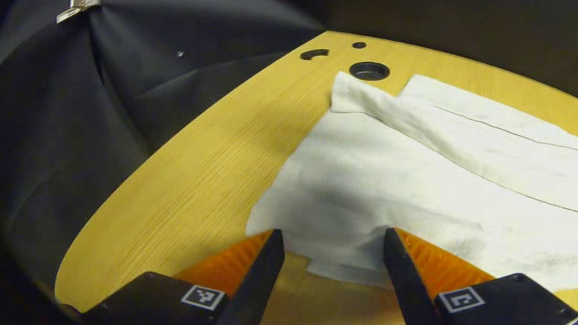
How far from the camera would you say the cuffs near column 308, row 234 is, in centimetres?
15.7

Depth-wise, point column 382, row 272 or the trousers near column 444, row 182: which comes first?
point column 382, row 272

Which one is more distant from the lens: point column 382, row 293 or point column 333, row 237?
point column 333, row 237

